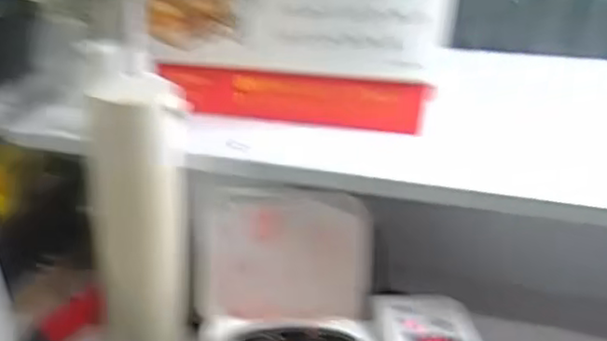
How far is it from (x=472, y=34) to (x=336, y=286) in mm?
400

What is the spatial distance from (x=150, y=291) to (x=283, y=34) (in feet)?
0.773

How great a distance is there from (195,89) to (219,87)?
0.071 ft

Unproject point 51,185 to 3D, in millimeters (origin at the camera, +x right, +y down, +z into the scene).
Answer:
(-250, 14, 644)

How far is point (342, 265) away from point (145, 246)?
0.499 ft

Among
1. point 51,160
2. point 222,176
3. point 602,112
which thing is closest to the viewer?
point 222,176

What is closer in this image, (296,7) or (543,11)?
(296,7)

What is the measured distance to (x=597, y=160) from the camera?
73.8 centimetres

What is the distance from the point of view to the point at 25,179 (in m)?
0.635

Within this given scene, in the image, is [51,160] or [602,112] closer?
[51,160]

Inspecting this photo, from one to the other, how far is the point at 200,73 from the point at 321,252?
19.0cm

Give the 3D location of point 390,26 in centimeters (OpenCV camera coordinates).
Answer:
(6.3, -10.9, 55.4)

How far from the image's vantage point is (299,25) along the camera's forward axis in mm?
567

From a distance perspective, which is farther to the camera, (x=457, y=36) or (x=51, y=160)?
(x=457, y=36)

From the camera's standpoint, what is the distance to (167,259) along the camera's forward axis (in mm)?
504

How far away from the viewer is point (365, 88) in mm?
579

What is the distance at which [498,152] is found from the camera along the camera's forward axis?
80.9 centimetres

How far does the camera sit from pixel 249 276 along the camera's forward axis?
1.736 ft

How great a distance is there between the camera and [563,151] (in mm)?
763

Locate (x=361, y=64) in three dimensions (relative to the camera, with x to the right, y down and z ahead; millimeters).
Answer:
(43, -83, 569)

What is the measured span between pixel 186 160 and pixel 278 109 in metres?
0.120

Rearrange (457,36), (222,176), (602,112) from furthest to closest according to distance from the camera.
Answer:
1. (457,36)
2. (602,112)
3. (222,176)

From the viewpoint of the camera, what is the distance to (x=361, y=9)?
55.5 centimetres
